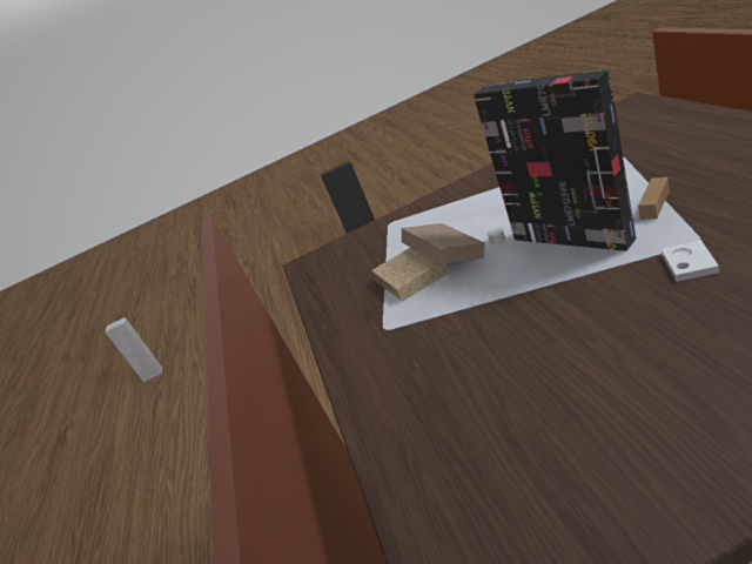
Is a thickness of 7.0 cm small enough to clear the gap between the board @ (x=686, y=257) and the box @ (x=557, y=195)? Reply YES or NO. NO
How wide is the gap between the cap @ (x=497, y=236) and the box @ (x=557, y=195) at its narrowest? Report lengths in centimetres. 1.7 cm
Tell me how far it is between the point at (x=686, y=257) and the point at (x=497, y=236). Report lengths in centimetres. 27.8 cm
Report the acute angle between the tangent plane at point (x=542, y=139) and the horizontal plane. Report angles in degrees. 90 degrees
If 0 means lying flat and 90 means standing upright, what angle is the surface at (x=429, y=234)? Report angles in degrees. 23 degrees
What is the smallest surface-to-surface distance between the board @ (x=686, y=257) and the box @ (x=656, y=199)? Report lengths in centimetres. 8.9 cm
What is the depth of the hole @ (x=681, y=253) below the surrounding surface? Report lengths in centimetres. 0.4 cm
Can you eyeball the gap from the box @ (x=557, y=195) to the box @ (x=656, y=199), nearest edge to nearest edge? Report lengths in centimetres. 4.9 cm
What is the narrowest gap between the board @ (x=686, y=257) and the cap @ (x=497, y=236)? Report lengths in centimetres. 23.9 cm
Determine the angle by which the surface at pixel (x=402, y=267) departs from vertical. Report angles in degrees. 90 degrees
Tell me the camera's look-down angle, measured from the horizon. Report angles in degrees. 29 degrees
